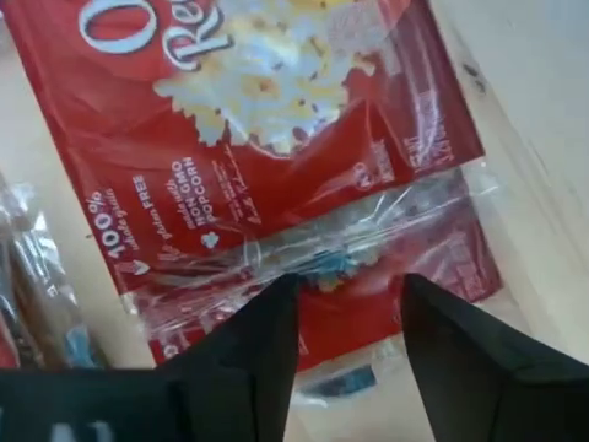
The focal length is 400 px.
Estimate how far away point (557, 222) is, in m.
0.127
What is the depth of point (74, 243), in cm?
12.3
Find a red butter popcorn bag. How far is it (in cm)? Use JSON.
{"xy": [242, 112], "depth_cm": 9.2}
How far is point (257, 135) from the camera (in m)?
0.093
